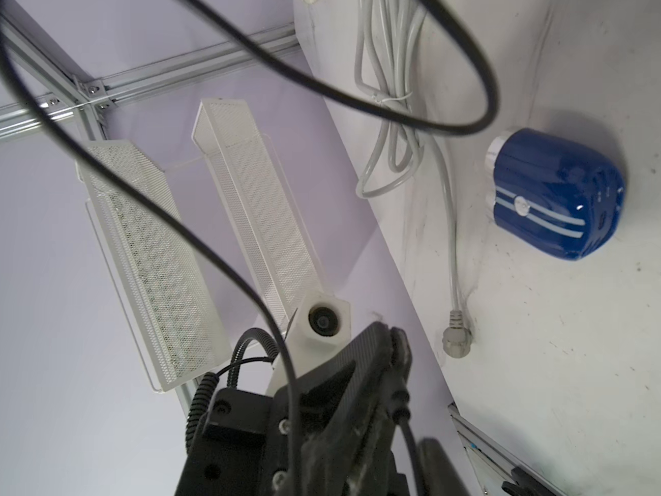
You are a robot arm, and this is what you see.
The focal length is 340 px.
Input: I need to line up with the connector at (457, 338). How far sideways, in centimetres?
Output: 9.8 centimetres to the right, approximately.
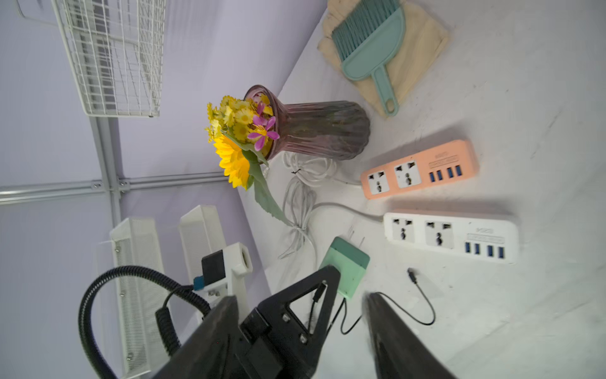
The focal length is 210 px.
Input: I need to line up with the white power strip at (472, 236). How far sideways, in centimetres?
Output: 21.9 centimetres to the right, approximately.
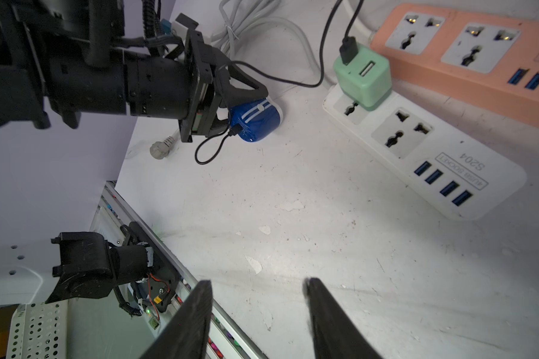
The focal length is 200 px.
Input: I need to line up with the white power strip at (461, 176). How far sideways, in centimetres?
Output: 15.6 centimetres to the right, approximately.
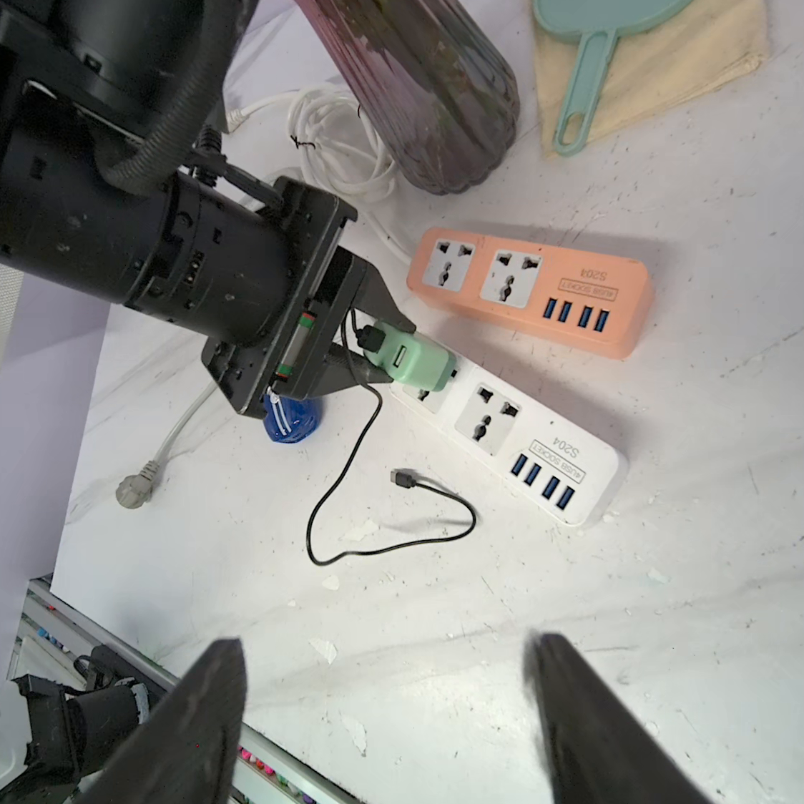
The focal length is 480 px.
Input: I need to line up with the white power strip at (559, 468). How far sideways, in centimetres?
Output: 10.3 centimetres to the right, approximately.
